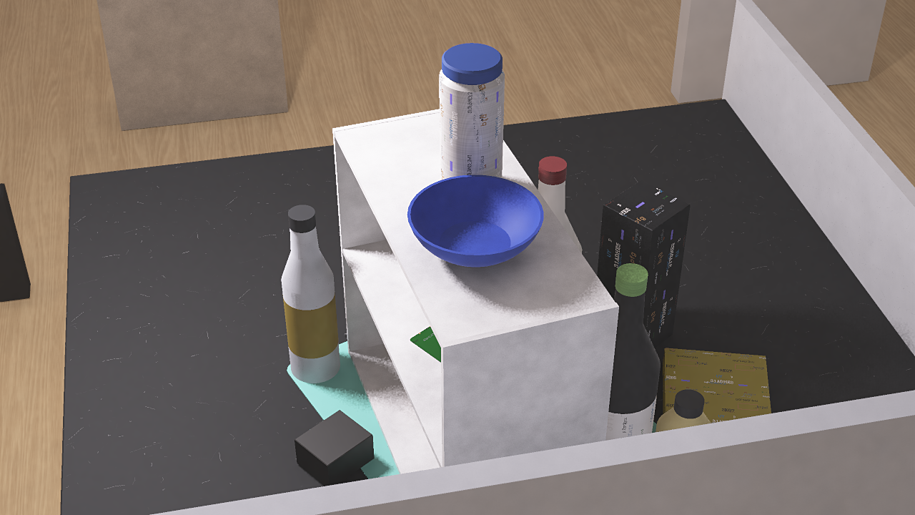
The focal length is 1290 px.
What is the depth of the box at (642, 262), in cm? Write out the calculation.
Actual size ≈ 10.1 cm
Edges: (598, 257), (681, 268)
Size in pixels = √((681 − 598)² + (268 − 257)²) = 84 px
Distance = focal length × actual size ÷ size in pixels = 1290 × 10.1 ÷ 84 = 155.1 cm
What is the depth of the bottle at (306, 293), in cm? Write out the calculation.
Actual size ≈ 5.8 cm
Edges: (283, 296), (334, 291)
Size in pixels = √((334 − 283)² + (296 − 291)²) = 51 px
Distance = focal length × actual size ÷ size in pixels = 1290 × 5.8 ÷ 51 = 146.7 cm
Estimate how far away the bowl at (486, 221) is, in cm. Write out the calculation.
Actual size ≈ 12.6 cm
Edges: (408, 216), (541, 225)
Size in pixels = √((541 − 408)² + (225 − 216)²) = 133 px
Distance = focal length × actual size ÷ size in pixels = 1290 × 12.6 ÷ 133 = 122.2 cm
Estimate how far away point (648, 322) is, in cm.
155.5
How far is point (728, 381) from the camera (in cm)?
151.8
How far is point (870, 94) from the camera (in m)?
3.250
